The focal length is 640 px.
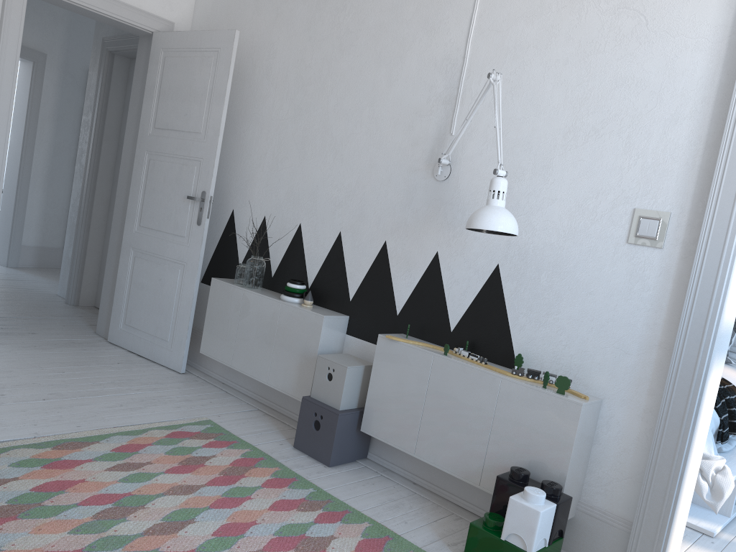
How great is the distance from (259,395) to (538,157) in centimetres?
203

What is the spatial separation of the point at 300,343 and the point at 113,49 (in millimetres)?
3214

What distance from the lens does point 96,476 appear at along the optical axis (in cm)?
235

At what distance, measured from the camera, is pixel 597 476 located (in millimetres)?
2355

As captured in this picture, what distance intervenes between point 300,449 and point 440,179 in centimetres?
141

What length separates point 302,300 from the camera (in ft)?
11.0

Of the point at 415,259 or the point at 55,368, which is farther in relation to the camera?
the point at 55,368

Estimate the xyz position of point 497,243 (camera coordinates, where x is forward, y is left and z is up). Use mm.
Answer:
(2686, -547, 160)

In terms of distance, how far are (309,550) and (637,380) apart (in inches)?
50.7

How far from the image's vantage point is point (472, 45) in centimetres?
282

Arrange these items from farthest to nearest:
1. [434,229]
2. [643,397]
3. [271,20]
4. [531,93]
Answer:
[271,20] > [434,229] > [531,93] > [643,397]

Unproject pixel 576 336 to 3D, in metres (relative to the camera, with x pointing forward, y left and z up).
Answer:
(2.44, -0.80, -0.21)

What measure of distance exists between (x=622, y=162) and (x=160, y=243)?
9.18ft

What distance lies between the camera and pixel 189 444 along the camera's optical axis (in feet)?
9.20

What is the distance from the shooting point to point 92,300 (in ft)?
17.5

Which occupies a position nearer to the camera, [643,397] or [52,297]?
[643,397]

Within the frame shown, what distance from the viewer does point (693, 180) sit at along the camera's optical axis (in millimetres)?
2190

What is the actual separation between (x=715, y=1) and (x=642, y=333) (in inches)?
45.8

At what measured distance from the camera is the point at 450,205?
2.86 m

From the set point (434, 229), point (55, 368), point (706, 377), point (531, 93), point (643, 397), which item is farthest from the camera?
point (55, 368)

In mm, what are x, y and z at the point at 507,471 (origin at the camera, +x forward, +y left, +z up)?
(2406, -525, -720)

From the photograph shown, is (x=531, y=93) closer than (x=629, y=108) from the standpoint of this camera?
No

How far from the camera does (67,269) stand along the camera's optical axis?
545cm
